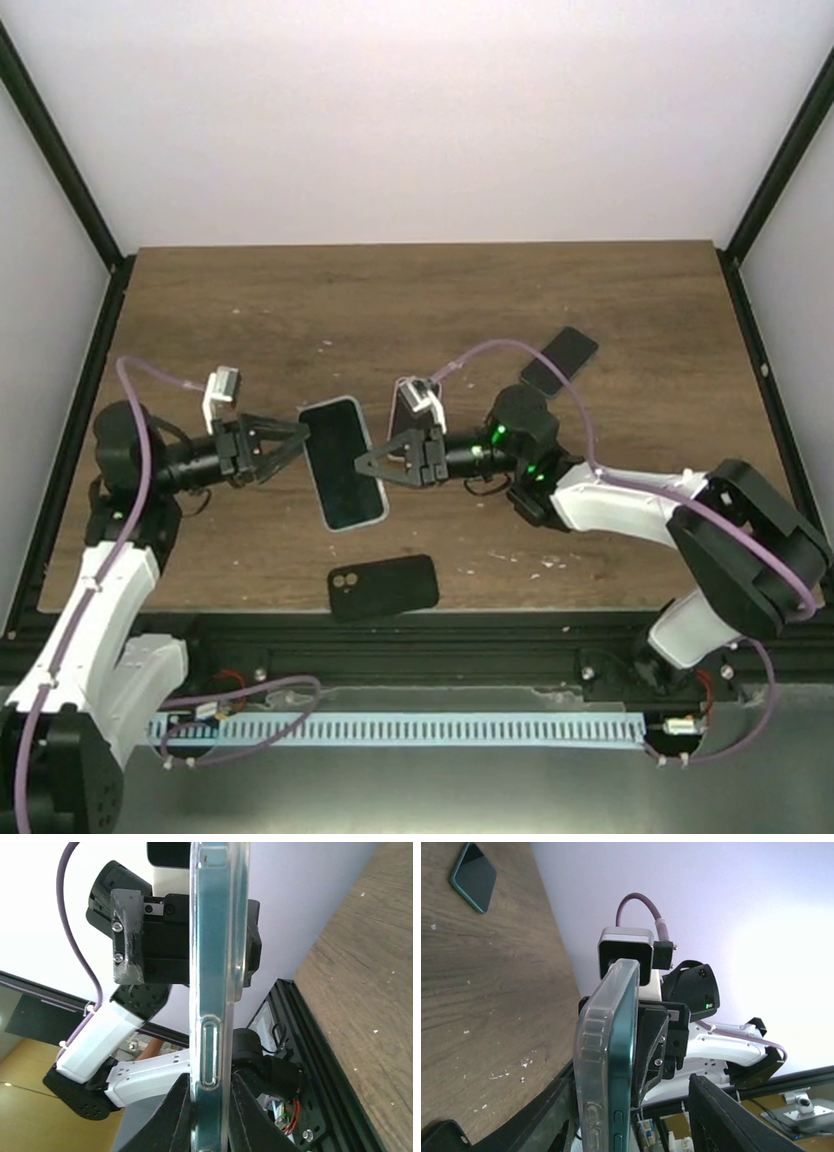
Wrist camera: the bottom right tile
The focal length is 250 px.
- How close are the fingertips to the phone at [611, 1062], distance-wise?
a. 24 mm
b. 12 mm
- a
